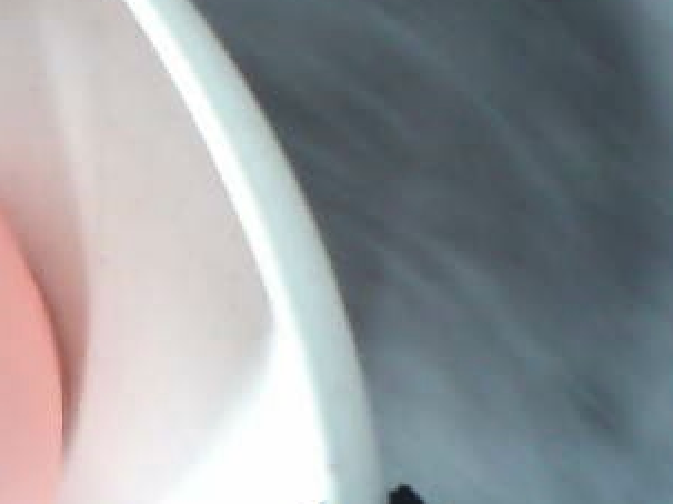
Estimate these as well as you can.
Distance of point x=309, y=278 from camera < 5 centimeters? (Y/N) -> N
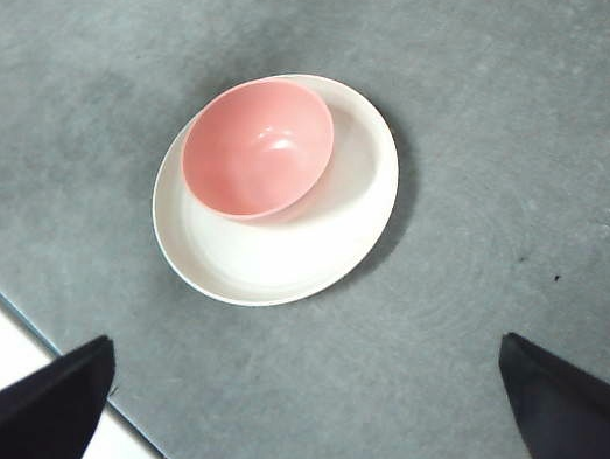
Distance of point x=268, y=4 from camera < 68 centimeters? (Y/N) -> Y
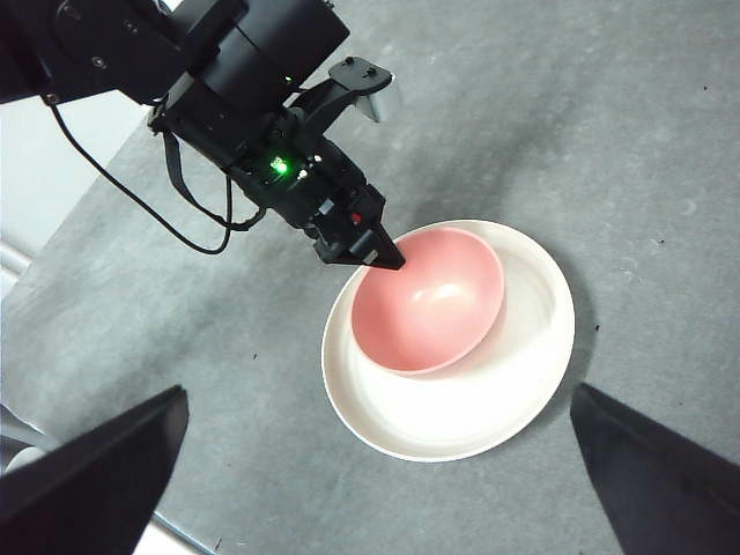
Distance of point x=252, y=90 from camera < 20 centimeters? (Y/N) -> N
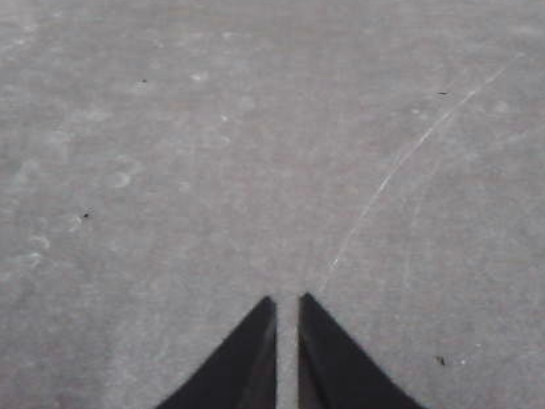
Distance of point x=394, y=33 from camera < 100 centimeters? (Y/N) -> Y
